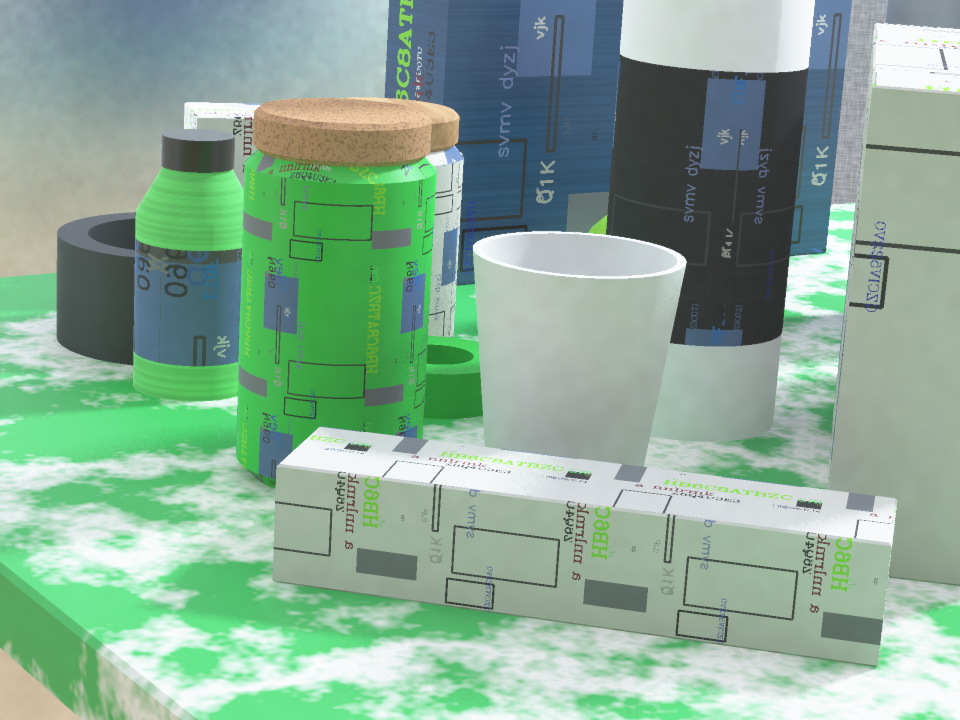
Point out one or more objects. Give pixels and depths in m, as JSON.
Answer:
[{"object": "box", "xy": [587, 543], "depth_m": 0.650}, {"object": "bottle", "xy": [189, 271], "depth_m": 0.853}]

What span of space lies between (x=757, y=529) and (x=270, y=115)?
23.1 cm

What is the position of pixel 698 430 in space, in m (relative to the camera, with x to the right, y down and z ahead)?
(0.088, 0.029, 0.853)

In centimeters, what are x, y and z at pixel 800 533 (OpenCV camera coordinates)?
(9.6, 5.2, 63.4)

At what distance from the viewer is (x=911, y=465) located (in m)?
0.703

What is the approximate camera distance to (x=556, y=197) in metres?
1.117

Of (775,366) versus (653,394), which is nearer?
(653,394)

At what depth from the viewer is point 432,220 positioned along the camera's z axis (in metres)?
0.758

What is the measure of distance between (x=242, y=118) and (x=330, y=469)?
37.8 centimetres

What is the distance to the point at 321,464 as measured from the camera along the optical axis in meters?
0.669

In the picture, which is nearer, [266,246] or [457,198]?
[266,246]

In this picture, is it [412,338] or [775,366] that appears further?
[775,366]

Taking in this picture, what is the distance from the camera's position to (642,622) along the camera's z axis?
0.652 metres

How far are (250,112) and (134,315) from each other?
0.179m

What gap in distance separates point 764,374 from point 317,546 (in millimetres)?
259

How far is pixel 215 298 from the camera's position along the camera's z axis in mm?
859

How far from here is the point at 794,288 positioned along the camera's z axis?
3.733 feet

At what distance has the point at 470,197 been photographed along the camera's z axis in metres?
1.087
